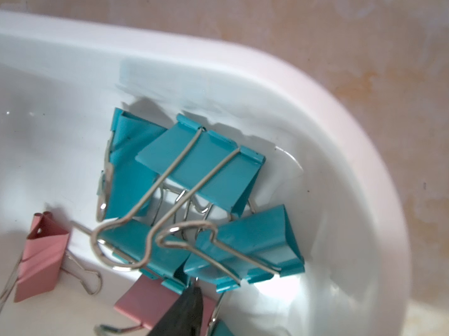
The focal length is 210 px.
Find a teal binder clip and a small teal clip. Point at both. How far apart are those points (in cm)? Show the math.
Teal binder clip: at (126, 178), depth ≈ 11.9 cm
Small teal clip: at (260, 235), depth ≈ 10.7 cm
Offset across the image ≈ 8.0 cm
Depth offset = 11.9 - 10.7 = 1.2 cm
Distance = √(offset across the image² + depth offset²) = √(8.0² + 1.2²) = 8.1 cm
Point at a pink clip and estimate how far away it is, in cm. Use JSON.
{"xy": [147, 301], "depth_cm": 12.1}
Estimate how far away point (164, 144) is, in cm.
11.1
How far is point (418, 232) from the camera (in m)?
0.10
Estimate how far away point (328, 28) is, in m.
0.10
